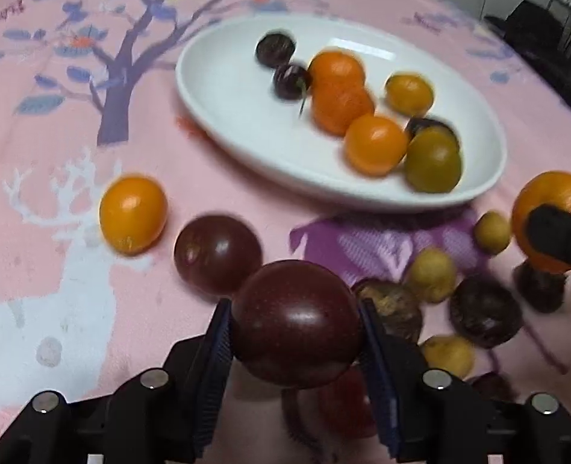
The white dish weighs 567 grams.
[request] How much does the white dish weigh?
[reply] The white dish weighs 567 grams.
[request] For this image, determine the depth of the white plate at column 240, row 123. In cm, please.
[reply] 24.2
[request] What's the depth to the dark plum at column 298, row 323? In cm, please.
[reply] 10.1
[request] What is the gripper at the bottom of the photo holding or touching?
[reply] A dark, round, plum-like fruit
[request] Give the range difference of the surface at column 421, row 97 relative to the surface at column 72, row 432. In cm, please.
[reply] 20.1
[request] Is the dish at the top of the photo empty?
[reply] No, it isn't
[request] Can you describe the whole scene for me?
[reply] A black gripper reaches over a pink surface printed with tree and leaf patterns, with a dark round fruit between its fingers. Behind it is a white dish holding orange, yellowish-green and dark round fruits. More small round fruits in similar colours are scattered on the surface around it.
